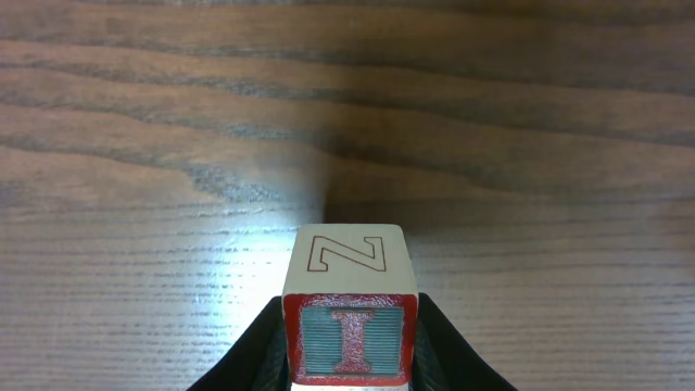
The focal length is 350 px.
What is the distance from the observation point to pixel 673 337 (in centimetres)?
12.3

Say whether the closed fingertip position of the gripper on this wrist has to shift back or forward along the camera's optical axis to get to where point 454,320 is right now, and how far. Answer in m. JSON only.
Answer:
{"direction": "forward", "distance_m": 0.031}

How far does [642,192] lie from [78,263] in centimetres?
19.6

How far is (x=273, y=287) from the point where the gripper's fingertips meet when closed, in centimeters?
4.0

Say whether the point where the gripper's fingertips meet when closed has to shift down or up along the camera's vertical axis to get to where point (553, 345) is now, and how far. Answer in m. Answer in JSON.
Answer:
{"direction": "down", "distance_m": 0.020}

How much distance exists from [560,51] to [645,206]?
0.058 m

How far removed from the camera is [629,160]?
0.111m

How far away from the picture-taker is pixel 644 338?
0.123 meters

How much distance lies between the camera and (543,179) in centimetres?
11.3

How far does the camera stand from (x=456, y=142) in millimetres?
112

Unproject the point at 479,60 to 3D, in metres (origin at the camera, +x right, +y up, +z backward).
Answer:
(0.041, 0.041, -0.107)

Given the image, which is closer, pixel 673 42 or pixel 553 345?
pixel 673 42

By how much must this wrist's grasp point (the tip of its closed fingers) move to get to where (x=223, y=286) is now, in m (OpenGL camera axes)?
(-0.043, 0.002, -0.032)

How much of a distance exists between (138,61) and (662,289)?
19.0 centimetres

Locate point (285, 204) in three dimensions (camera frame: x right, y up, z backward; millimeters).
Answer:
(-20, -4, -119)

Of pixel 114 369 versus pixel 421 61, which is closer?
pixel 421 61

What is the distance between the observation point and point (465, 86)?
10.8 cm

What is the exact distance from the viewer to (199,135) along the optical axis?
11.6 centimetres

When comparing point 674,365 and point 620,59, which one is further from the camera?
point 674,365

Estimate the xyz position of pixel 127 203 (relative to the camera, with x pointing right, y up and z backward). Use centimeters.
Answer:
(-7.5, -0.3, -12.2)

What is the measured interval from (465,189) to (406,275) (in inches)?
1.86

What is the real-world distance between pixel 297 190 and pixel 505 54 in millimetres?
77

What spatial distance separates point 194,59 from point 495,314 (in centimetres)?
13.3

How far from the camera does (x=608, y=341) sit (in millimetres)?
124

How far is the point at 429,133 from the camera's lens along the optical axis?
112 mm
